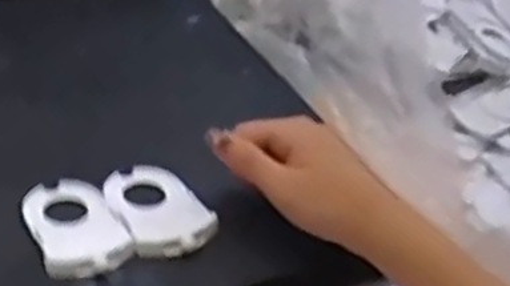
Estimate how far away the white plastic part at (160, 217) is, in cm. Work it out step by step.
Endpoints: (111, 211), (214, 212)
Actual span ≈ 6.7 cm
Span in the image = √((214 − 111)² + (212 − 211)²) = 103 px
Focal length ≈ 870 px
Distance from the camera = focal length × actual span ÷ span in the image = 870 × 6.7 ÷ 103 = 56.6 cm
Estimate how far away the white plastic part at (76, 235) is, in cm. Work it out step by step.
Endpoints: (60, 180), (103, 274)
Actual span ≈ 6.5 cm
Span in the image = √((103 − 60)² + (274 − 180)²) = 103 px
Distance from the camera = focal length × actual span ÷ span in the image = 870 × 6.5 ÷ 103 = 54.9 cm
